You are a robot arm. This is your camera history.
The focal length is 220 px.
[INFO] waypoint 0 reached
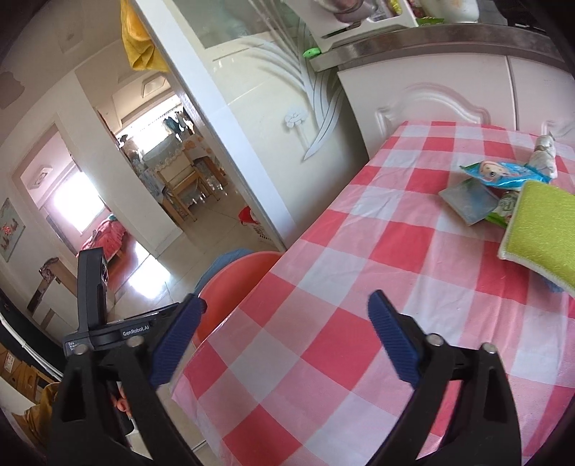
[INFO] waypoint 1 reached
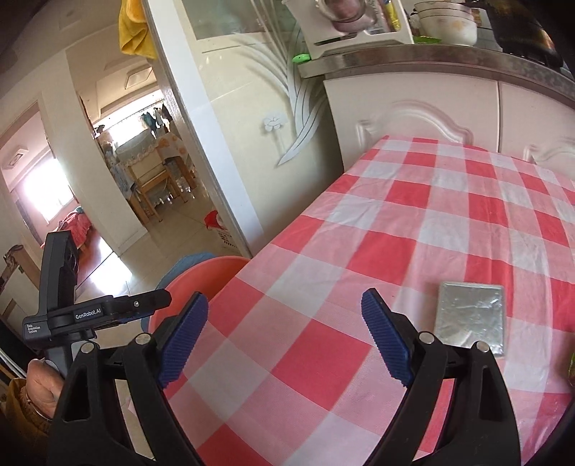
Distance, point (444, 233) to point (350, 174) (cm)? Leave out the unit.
18.5

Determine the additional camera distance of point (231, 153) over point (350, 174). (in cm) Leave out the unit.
9.9

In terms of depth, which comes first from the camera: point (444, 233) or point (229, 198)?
point (444, 233)

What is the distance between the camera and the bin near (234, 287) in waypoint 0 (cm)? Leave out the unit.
43.5

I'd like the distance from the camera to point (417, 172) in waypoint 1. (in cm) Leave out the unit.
27.4

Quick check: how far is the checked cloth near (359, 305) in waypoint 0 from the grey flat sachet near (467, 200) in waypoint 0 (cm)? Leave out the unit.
16.2

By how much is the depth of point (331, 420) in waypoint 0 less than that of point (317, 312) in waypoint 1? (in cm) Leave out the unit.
5.8

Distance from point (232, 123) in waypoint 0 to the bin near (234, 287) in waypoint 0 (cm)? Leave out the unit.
32.6

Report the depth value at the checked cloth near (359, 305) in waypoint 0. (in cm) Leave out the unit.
17.6

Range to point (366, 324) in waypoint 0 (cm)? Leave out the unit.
15.9

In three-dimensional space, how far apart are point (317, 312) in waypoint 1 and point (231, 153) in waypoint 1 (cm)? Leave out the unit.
37.0

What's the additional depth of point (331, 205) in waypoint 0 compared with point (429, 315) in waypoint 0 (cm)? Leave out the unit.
15.8

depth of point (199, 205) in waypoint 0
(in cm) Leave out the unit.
253.5

